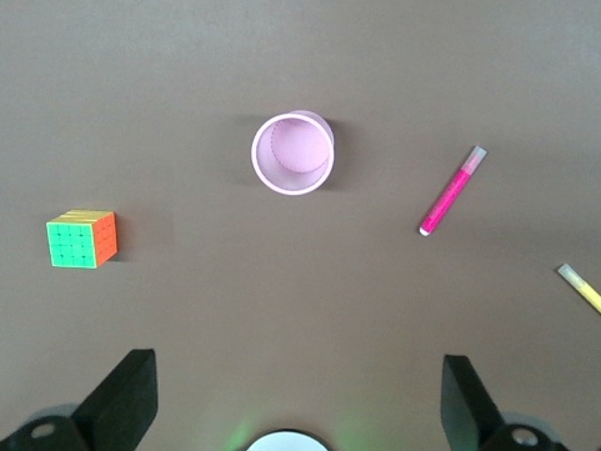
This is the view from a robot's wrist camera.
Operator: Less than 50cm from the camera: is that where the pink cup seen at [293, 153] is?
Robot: no
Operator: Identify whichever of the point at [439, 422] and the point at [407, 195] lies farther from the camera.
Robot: point at [439, 422]
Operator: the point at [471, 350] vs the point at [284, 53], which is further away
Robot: point at [471, 350]
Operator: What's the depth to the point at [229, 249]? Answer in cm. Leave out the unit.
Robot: 67.7
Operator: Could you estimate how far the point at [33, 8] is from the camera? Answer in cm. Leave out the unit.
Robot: 60.5
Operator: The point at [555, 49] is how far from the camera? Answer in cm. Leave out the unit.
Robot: 55.2
